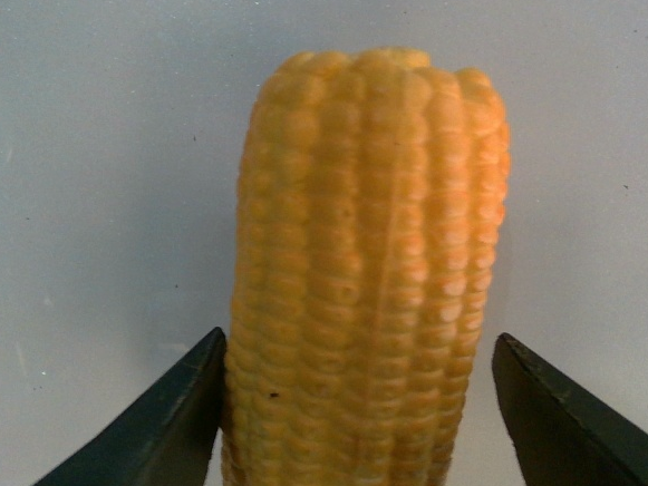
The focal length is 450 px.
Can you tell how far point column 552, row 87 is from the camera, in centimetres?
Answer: 10.7 centimetres
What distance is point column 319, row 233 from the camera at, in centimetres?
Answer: 7.0 centimetres
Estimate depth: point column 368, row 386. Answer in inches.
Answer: 2.8 inches
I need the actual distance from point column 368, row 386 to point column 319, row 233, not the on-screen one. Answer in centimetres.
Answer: 2.6 centimetres
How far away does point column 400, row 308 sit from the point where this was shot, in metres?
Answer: 0.068 metres
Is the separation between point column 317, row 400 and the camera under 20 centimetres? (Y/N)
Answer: Y
